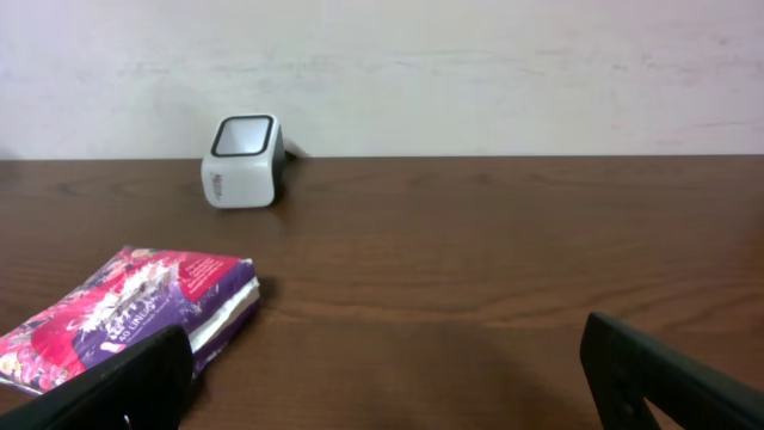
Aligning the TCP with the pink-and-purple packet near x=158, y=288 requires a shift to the left.
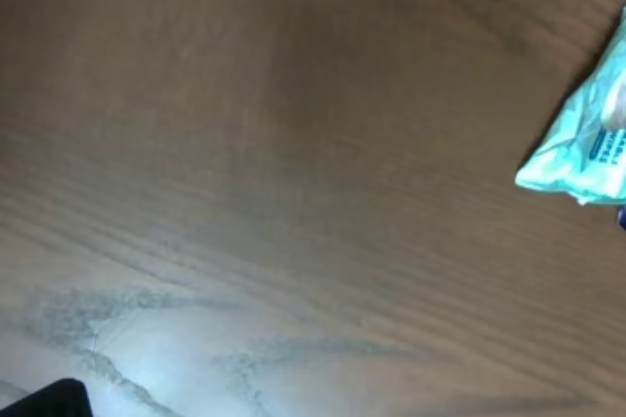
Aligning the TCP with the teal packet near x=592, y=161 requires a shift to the right.
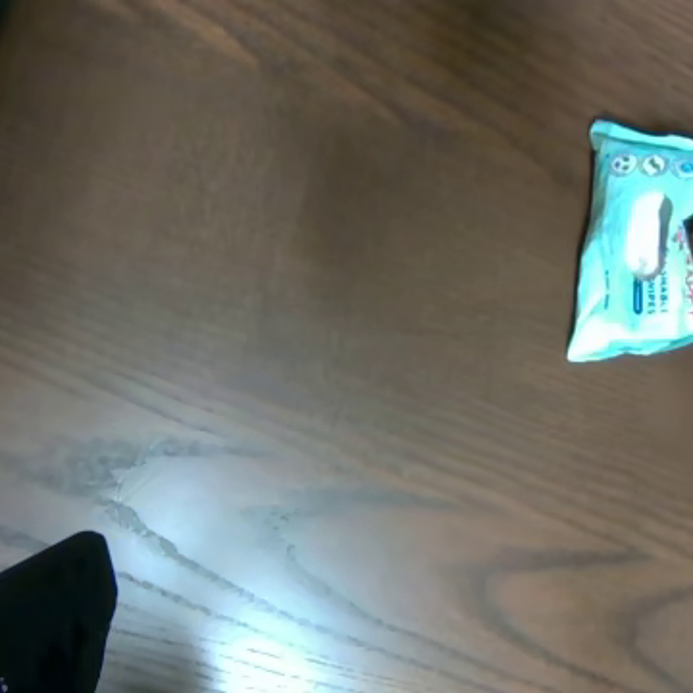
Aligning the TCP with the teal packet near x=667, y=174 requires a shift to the right.
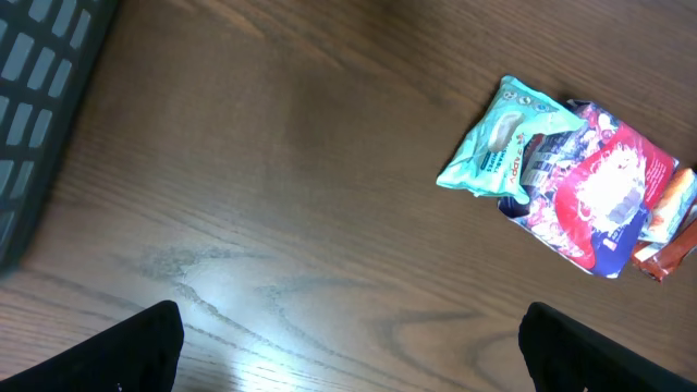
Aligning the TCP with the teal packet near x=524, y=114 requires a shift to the right.
